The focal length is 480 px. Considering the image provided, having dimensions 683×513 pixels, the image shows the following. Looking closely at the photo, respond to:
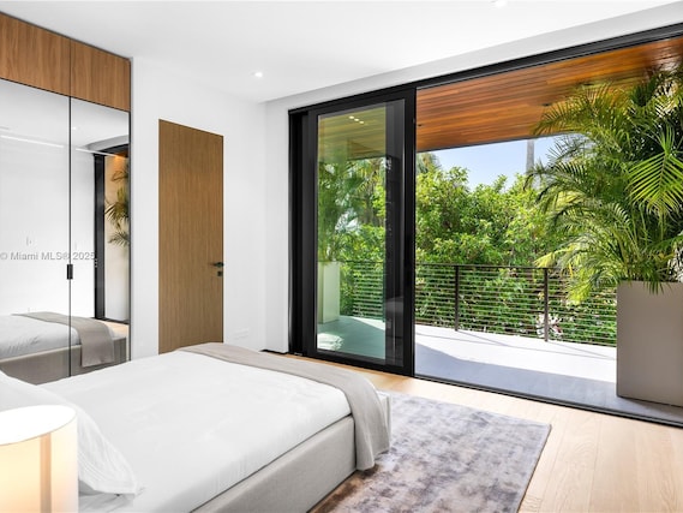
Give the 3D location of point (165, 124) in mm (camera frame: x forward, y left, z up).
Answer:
(3942, 1471, 1099)

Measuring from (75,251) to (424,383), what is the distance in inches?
112

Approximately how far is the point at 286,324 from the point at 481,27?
3.16m

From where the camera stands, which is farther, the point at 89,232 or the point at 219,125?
the point at 219,125

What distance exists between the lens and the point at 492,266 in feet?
20.5

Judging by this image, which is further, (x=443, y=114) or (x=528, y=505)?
(x=443, y=114)

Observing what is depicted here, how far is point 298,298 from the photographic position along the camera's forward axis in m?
4.91

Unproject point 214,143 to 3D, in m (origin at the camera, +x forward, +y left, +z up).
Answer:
(4.39, 1.18, 1.04)

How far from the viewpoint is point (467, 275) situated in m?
6.59

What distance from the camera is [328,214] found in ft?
15.3

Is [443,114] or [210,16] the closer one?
[210,16]

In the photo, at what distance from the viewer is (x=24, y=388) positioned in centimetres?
159

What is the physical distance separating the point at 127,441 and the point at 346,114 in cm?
353

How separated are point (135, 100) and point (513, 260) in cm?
526

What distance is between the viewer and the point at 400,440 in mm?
2749

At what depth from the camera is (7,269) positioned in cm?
294

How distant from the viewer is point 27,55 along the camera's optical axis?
3.05 metres

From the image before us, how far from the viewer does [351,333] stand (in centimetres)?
453

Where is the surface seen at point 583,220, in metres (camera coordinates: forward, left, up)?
(4.05, -2.01, 0.30)

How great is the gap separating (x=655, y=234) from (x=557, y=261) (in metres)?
2.17

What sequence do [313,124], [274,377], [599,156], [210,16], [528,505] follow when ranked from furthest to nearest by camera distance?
[313,124] > [599,156] > [210,16] > [274,377] > [528,505]

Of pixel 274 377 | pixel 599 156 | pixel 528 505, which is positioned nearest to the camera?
pixel 528 505

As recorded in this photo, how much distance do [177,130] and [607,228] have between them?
3547 millimetres
